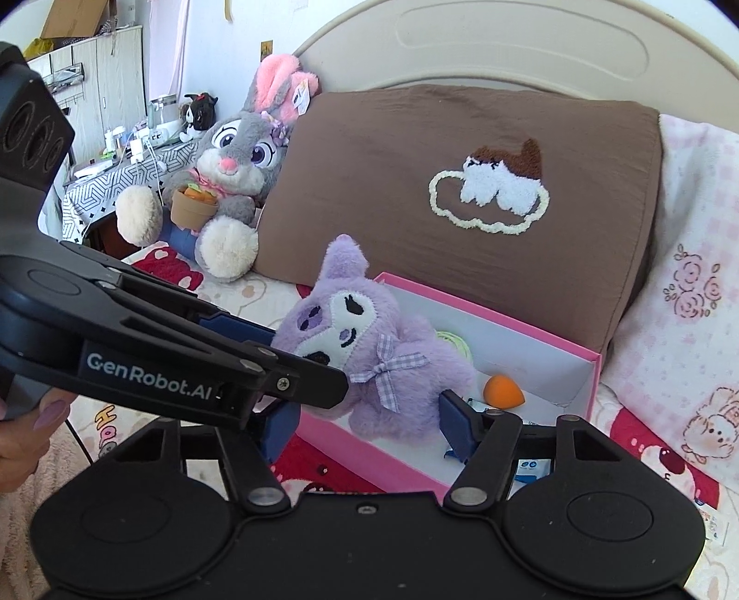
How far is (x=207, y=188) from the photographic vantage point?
0.575 metres

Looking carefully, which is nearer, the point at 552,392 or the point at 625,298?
the point at 625,298

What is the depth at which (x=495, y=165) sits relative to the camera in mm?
352

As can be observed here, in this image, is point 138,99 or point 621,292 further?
point 138,99

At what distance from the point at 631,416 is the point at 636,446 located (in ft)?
0.155

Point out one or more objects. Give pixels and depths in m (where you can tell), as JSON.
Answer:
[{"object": "blue tissue pack", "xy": [530, 464]}, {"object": "pink box", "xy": [537, 364], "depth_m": 0.369}, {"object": "orange sponge", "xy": [503, 390], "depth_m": 0.381}, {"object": "plush toy", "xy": [369, 350], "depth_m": 0.159}, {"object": "grey rabbit plush", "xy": [221, 175], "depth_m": 0.581}, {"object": "side table", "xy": [115, 175], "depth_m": 0.906}]

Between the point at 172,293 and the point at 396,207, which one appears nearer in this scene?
the point at 172,293

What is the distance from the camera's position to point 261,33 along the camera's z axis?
2.532 feet

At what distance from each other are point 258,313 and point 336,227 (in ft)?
0.647

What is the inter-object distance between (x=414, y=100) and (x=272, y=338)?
1.462ft

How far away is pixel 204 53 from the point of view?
1056mm

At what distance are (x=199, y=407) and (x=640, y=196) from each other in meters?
0.409

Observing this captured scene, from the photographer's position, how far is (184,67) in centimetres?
122.9

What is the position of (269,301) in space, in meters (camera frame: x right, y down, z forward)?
(-0.169, -0.032, 0.586)

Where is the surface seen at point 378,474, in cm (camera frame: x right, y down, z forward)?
(1.3, 14.7, 30.5)

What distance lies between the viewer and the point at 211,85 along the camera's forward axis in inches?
43.98

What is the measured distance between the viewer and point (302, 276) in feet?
1.921

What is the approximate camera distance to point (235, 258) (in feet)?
1.958
